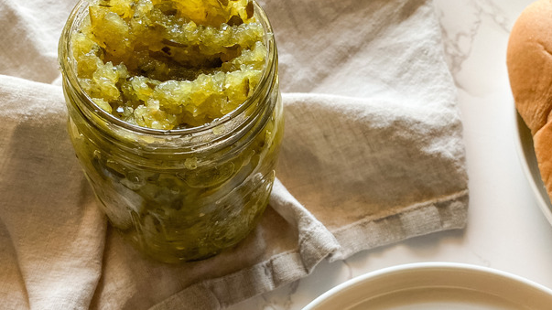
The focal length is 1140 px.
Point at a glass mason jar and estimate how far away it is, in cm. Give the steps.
Location: (177, 164)
Opposite edges: (59, 54), (254, 227)
Size in pixels = sqrt((254 - 59)^2 + (227 - 54)^2) = 261 px
True size ≈ 10.9 cm
Distance from the camera = focal length * true size / size in pixels = 1140 * 10.9 / 261 = 47.6 cm
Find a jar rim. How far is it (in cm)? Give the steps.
Location: (144, 130)
Opposite edges: (59, 42), (276, 77)
Size in pixels = sqrt((276 - 59)^2 + (77 - 42)^2) = 220 px
True size ≈ 8.7 cm
Distance from the camera = focal length * true size / size in pixels = 1140 * 8.7 / 220 = 45.1 cm
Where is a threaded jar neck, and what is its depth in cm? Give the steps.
Location: (168, 137)
Opposite edges: (59, 60), (267, 119)
Size in pixels = sqrt((267 - 59)^2 + (119 - 60)^2) = 216 px
True size ≈ 8.5 cm
Distance from the camera = focal length * true size / size in pixels = 1140 * 8.5 / 216 = 44.9 cm
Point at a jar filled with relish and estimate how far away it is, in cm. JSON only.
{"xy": [174, 107], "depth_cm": 44.2}
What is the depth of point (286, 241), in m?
0.559
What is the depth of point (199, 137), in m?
0.443
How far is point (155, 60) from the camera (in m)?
0.460
